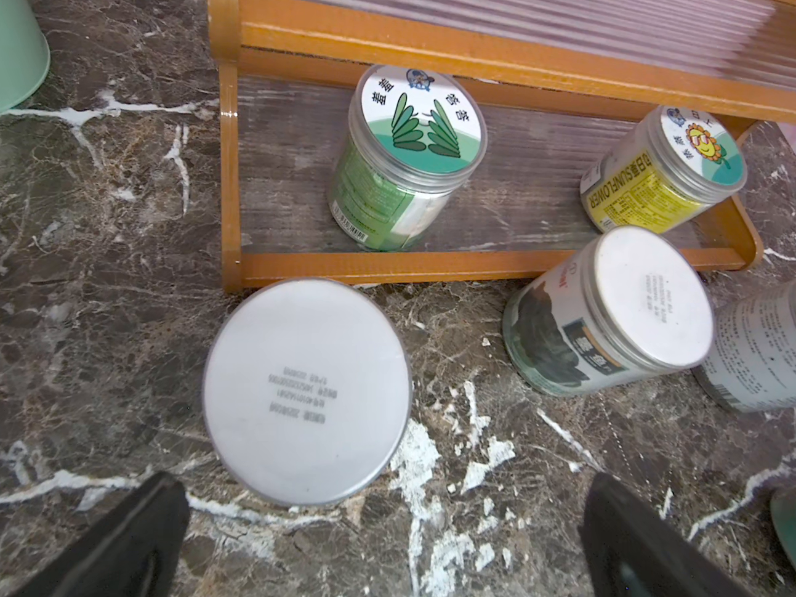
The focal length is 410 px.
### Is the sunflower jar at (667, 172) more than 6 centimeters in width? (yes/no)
Yes

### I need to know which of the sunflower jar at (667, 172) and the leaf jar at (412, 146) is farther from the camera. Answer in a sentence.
Of the sunflower jar at (667, 172) and the leaf jar at (412, 146), the one with the larger depth is the sunflower jar.

